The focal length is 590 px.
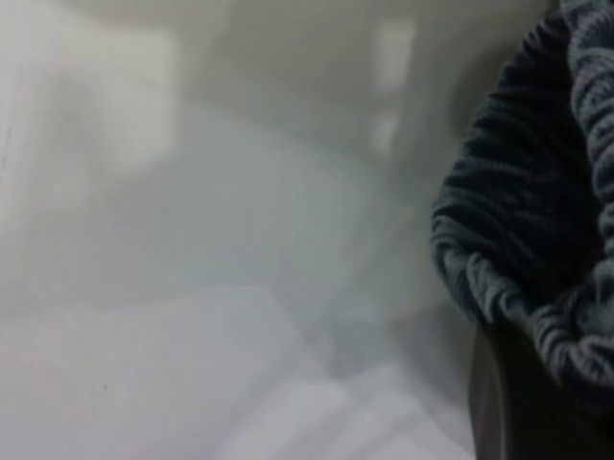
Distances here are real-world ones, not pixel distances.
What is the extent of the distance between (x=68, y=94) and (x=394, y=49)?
8.0 cm

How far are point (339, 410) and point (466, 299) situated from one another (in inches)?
2.88

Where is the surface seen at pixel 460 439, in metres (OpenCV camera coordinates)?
(0.048, 0.067, 0.196)

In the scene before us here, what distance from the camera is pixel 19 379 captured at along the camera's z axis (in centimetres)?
16.1

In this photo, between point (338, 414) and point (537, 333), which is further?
point (338, 414)

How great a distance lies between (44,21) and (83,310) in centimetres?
7.3

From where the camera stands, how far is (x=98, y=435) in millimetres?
171

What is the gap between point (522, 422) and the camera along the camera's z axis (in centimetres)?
8.8

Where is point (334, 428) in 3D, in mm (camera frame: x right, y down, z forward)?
(7, 60, 186)

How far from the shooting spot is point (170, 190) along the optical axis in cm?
15.2

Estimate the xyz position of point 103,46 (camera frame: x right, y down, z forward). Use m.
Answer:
(-0.049, -0.045, 0.139)

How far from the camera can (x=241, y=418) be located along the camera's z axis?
17.8cm

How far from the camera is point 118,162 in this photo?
0.485ft

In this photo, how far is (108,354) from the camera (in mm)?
164

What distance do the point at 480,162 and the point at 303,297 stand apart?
63 mm

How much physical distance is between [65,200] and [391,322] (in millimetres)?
97

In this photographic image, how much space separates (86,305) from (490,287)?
0.10 meters

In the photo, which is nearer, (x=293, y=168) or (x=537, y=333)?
(x=537, y=333)

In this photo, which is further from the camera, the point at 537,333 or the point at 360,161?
the point at 360,161

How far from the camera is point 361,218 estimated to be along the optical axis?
0.16 m

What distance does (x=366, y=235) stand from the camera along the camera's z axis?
0.17 metres
